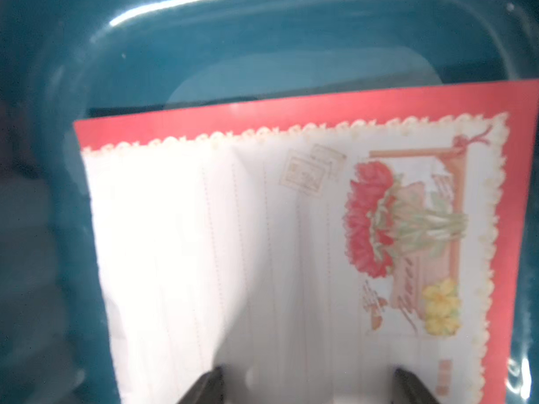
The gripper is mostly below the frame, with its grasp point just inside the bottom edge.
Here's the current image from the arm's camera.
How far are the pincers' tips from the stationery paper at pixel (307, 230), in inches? 1.9 in
